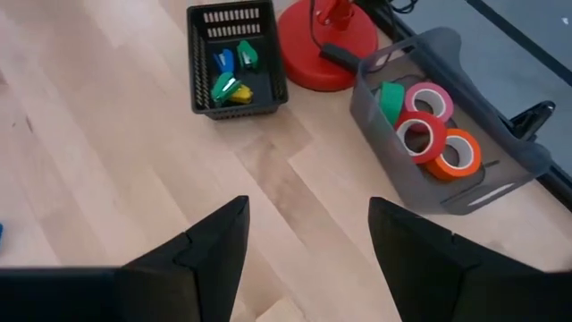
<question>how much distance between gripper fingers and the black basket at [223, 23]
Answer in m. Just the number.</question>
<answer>0.372</answer>
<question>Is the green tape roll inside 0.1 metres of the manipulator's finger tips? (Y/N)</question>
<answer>N</answer>
